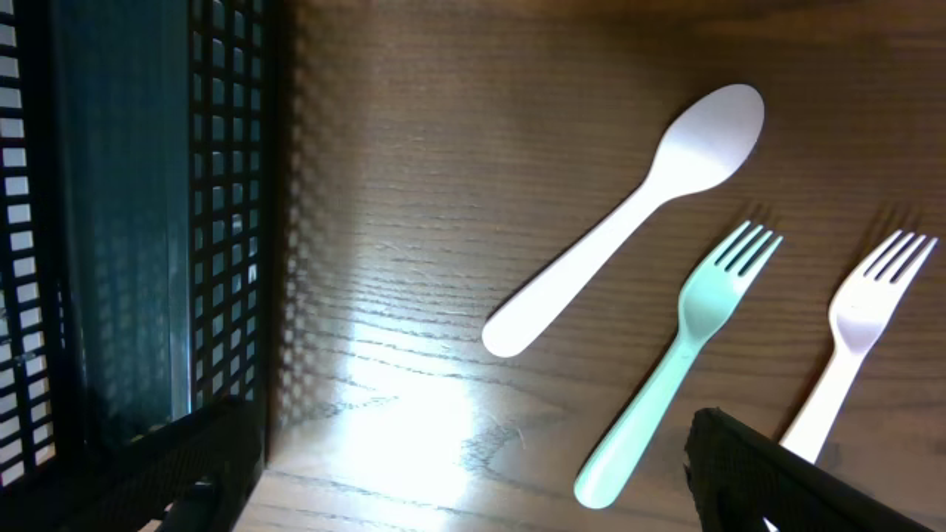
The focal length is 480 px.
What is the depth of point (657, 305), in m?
0.22
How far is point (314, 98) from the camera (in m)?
0.21
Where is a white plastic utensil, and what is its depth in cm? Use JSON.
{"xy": [872, 290], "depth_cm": 21.2}
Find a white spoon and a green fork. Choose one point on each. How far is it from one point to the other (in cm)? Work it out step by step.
White spoon: at (711, 135), depth ≈ 20.2 cm
Green fork: at (720, 280), depth ≈ 21.5 cm
Difference across the image ≈ 6.3 cm
Depth difference = 21.5 - 20.2 = 1.3 cm
Distance = √(difference across the image² + depth difference²) = √(6.3² + 1.3²) = 6.4 cm
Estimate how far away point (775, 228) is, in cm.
21.2
